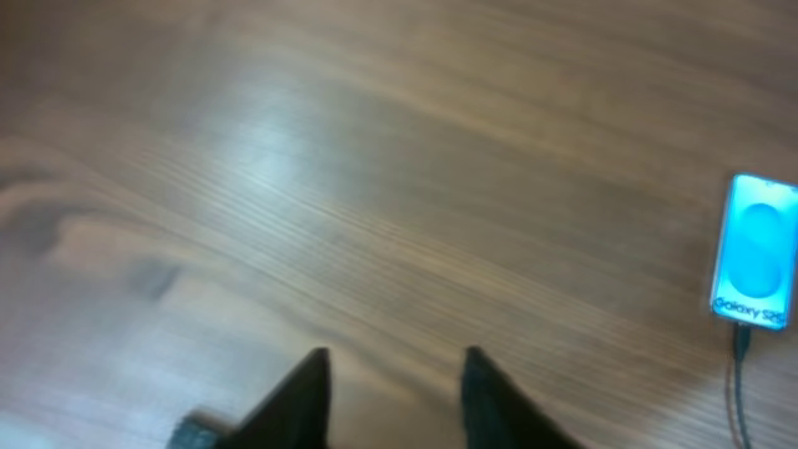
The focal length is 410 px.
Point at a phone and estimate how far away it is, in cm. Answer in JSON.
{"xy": [754, 262], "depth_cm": 39.5}
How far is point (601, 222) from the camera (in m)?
0.404
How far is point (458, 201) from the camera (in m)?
0.406
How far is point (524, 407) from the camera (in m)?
0.065
